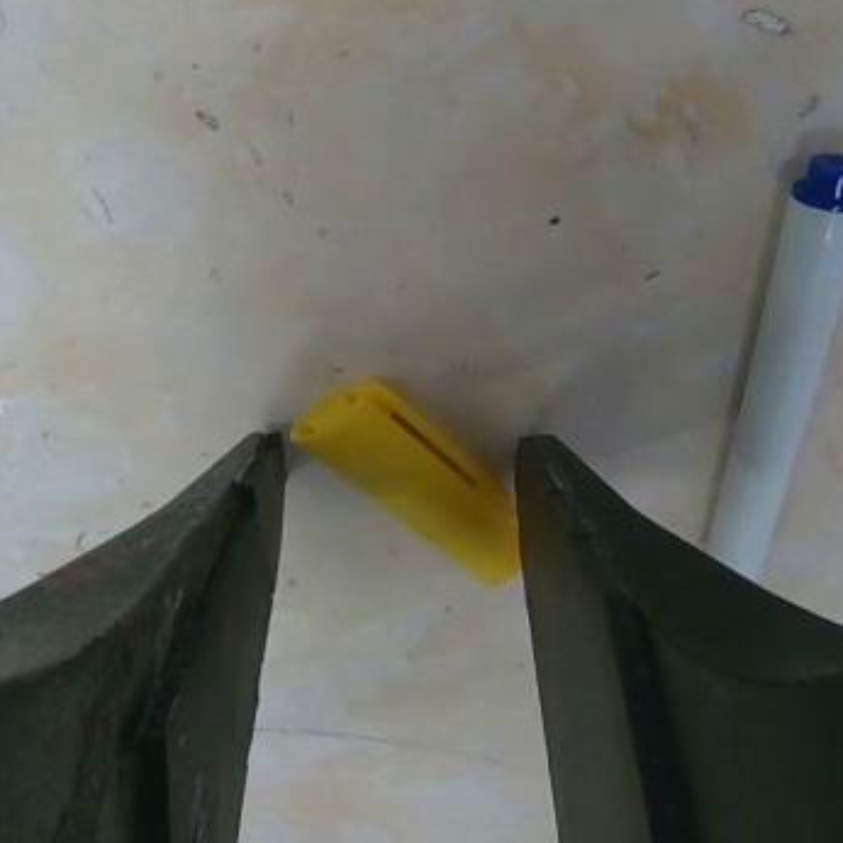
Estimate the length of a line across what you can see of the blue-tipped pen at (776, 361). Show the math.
Actual span: about 1.0 cm
Edges: (748, 353), (818, 373)
Apparent span = sqrt((818 - 748)^2 + (373 - 353)^2) = 73 px
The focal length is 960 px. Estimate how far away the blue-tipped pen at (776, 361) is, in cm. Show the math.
Depth = focal length * actual span / apparent span = 960 * 1.0 / 73 = 13.2 cm
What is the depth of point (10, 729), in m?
0.05
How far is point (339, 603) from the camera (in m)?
0.17
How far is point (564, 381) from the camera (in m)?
0.14
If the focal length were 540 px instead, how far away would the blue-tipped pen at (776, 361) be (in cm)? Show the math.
Depth = focal length * actual span / apparent span = 540 * 1.0 / 73 = 7.4 cm
